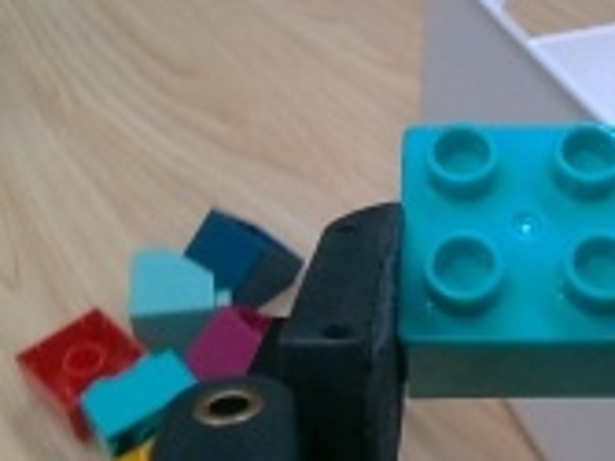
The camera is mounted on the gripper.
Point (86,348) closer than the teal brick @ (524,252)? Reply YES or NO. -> NO
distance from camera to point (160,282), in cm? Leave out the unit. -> 30.0
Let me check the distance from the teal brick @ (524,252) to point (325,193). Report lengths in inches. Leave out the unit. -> 11.3
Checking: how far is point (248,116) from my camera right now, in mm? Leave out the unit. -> 425
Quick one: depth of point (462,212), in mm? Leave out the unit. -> 101
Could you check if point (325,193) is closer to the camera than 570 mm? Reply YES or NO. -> YES
